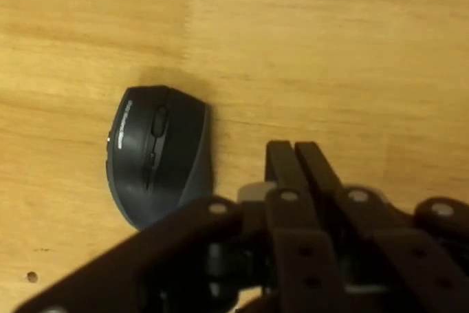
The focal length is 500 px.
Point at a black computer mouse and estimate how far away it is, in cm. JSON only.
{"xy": [160, 173], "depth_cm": 31.5}
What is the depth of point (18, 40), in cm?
33.5
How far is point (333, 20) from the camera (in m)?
0.30
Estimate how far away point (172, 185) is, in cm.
31.9
